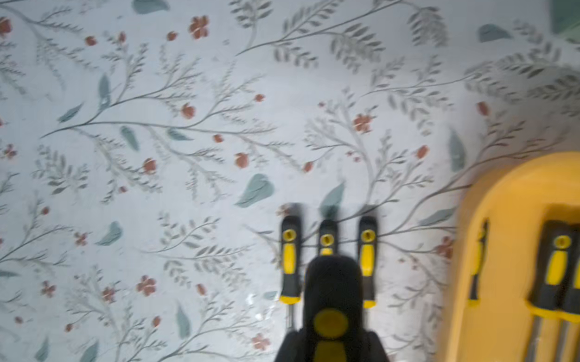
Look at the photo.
The distance from the camera to the surface at [554, 359] is 20 cm.
Along the camera's viewing axis, the file @ [329, 278] is 8 cm out.
In terms of distance to the camera, between the surface at [261, 345] and the surface at [505, 45] the larger belongs to the surface at [261, 345].
The depth at the surface at [255, 68] is 24 cm.
